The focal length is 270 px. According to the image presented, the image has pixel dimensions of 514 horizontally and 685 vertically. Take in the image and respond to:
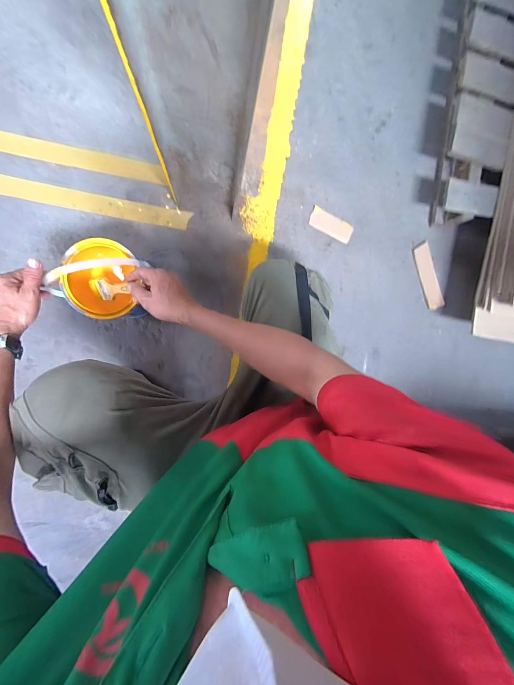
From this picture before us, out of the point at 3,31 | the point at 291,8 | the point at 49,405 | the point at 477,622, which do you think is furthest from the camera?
the point at 291,8

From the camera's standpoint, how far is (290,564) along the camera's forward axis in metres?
0.150

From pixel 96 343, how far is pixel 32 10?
0.810m

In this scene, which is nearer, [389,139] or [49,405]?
[49,405]

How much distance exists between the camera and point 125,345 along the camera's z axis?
749mm

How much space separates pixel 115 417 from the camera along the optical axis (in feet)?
1.120

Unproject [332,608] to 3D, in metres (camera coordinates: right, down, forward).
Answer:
(0.037, 0.129, 0.132)

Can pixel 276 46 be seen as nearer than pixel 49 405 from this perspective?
No

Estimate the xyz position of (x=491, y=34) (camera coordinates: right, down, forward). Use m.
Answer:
(0.601, -0.791, 0.700)

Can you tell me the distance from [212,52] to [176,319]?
1.101ft

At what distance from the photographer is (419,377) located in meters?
0.900

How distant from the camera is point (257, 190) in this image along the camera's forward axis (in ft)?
2.506

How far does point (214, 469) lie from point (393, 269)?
0.795 metres

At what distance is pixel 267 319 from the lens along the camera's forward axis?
21.09 inches

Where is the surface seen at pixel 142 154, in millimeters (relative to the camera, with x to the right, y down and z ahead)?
(-296, -489, 709)

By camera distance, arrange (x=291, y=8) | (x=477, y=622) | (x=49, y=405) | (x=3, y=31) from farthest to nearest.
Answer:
(x=291, y=8) → (x=3, y=31) → (x=49, y=405) → (x=477, y=622)

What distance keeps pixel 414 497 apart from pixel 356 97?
0.998m

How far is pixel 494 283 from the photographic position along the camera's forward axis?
730 millimetres

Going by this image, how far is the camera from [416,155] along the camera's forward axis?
0.812 meters

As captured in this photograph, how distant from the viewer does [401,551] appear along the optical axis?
148mm

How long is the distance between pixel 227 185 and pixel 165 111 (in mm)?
204

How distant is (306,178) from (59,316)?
776mm

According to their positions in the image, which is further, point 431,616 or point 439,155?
point 439,155
